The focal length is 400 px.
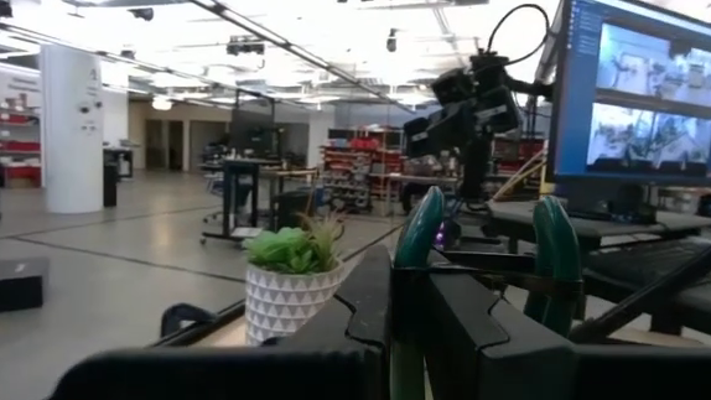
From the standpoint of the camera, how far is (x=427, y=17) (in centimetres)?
503.7

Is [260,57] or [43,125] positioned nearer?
[43,125]

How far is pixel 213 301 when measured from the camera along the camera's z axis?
294.2 centimetres

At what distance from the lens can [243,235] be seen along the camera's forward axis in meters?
4.383

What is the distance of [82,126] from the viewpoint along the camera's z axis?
16.874 ft

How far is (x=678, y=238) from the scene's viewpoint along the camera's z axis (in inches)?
37.61

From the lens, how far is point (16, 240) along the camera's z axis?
4.110 m

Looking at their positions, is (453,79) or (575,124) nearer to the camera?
(453,79)

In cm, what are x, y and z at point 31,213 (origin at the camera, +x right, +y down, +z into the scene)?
(-416.1, 17.4, 522.8)

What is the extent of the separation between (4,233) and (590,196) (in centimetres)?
545.7

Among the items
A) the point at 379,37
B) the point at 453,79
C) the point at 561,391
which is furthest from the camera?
the point at 379,37

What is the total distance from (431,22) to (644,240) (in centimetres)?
485.3

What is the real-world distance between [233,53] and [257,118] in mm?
2241

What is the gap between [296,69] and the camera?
5.956 metres

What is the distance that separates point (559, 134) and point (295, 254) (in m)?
0.637

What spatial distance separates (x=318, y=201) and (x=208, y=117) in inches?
91.58

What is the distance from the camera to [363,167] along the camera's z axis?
19.466ft

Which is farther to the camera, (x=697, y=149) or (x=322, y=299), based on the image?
(x=697, y=149)

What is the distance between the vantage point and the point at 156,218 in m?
5.352

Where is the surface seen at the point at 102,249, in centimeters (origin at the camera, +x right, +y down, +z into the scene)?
(-249.3, 48.7, 399.9)

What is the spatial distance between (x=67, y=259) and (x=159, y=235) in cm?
97.7

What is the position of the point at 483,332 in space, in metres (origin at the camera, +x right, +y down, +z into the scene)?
(0.020, 0.021, 0.062)

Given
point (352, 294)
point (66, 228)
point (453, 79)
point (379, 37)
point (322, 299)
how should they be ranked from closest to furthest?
1. point (352, 294)
2. point (322, 299)
3. point (453, 79)
4. point (66, 228)
5. point (379, 37)
